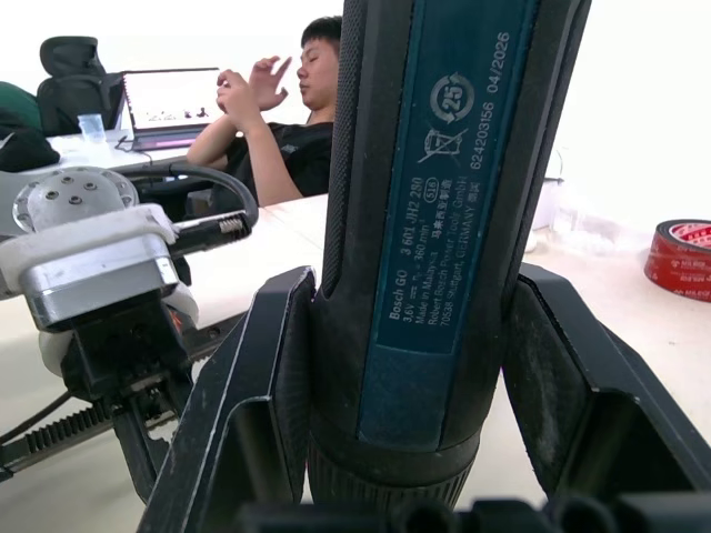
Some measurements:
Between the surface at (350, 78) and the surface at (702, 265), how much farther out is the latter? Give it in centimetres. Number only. 37.3
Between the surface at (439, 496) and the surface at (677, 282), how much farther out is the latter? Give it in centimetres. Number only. 37.0
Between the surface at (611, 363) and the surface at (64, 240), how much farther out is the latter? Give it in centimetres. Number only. 5.3
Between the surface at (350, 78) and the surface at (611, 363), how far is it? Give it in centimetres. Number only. 5.6
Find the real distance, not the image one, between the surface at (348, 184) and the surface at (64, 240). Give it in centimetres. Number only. 8.9
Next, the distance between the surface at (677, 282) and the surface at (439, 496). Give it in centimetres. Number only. 49.5
